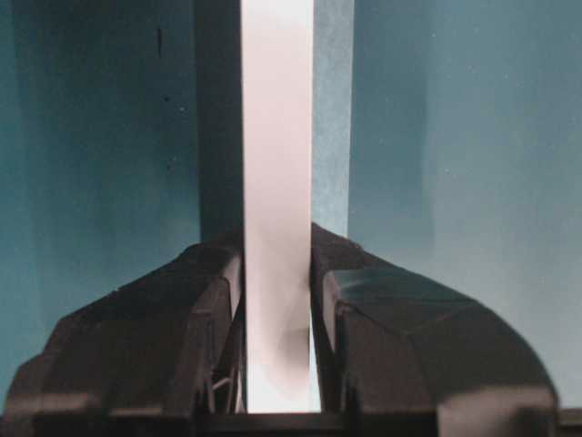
### Checking: how far is point column 182, row 61 from my camera right now? A rough figure will do.
Approximately 17cm.

### depth of point column 32, row 337
A rough figure will do.
Approximately 19cm.

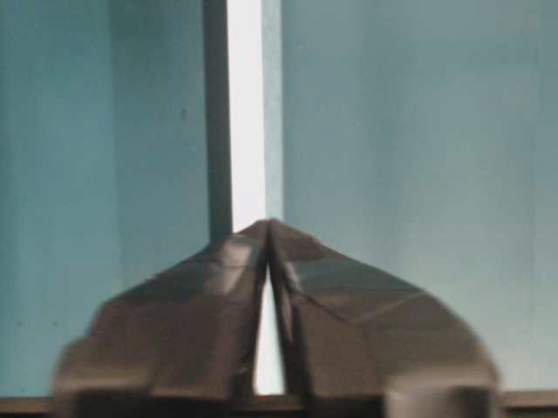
### Checking: how far is point column 119, row 261 from my camera right now? A rough figure will do.
Approximately 32cm.

### depth of point column 62, row 325
A rough figure will do.
Approximately 32cm.

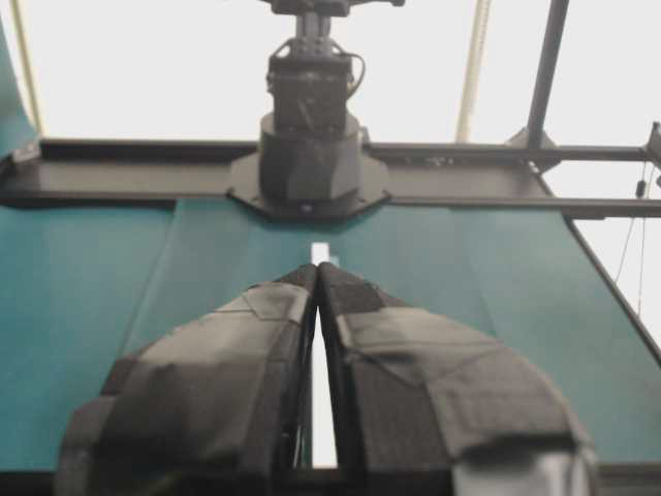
### Checking: how far is point column 441, row 155 from my camera right now? A rough figure will do.
Approximately 83cm.

### depth of point column 576, row 153
A rough figure will do.
Approximately 85cm.

